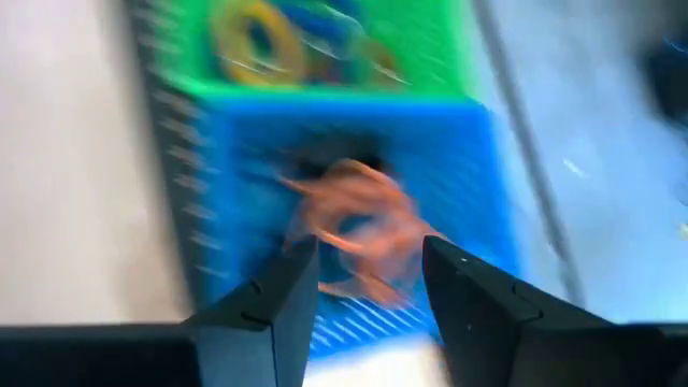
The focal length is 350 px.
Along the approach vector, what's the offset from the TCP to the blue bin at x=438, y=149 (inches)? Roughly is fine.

4

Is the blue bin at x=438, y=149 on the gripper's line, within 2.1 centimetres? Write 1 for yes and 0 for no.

0

